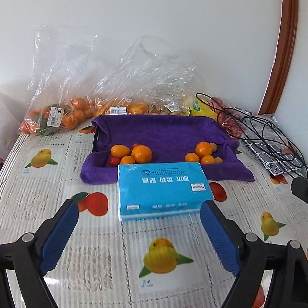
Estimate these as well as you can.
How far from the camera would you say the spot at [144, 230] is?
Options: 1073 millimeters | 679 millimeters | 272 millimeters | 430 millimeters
272 millimeters
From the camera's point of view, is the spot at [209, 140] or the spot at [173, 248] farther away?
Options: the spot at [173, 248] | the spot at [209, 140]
the spot at [209, 140]
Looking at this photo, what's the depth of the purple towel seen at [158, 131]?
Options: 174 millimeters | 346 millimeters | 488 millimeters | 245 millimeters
488 millimeters
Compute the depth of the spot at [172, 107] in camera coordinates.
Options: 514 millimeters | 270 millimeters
514 millimeters
